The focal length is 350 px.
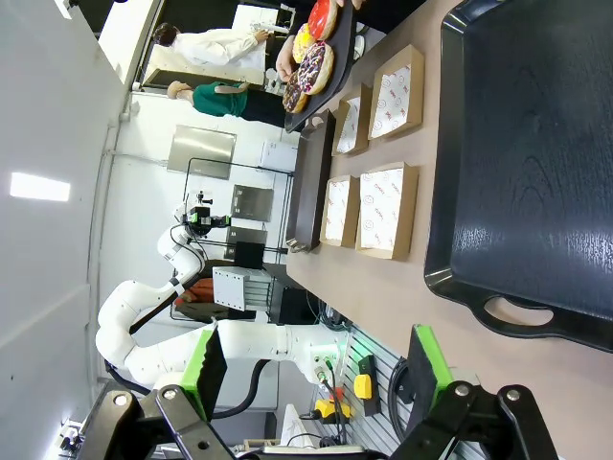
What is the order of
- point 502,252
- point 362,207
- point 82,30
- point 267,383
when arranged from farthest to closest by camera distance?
point 267,383 → point 82,30 → point 362,207 → point 502,252

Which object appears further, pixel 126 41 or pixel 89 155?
pixel 126 41

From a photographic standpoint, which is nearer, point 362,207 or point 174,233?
point 362,207

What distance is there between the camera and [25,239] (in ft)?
6.690

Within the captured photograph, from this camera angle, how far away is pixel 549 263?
10.26 inches

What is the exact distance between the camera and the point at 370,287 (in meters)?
0.606

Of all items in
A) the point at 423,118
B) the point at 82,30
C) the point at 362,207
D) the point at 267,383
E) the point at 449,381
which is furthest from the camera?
the point at 267,383

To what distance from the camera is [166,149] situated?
409.3 centimetres

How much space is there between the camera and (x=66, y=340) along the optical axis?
2964 mm

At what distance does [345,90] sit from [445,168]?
536mm

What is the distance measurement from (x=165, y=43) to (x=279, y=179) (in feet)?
8.477

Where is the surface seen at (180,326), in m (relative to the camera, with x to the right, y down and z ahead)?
(-1.684, 1.170, 4.298)

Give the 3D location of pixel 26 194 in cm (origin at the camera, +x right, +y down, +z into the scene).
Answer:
(-209.3, -32.6, 196.6)

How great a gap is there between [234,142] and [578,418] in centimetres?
450.2

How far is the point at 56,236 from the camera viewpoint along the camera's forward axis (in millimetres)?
2623

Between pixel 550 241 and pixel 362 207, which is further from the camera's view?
pixel 362 207

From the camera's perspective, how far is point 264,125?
4372 mm

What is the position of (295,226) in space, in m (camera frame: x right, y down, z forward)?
(-0.039, -0.036, 1.118)

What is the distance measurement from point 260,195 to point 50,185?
8.705 feet

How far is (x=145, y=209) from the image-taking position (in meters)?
4.093

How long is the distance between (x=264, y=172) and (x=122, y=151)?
6.280 feet

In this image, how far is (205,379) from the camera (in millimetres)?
109

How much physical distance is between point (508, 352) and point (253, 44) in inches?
91.41
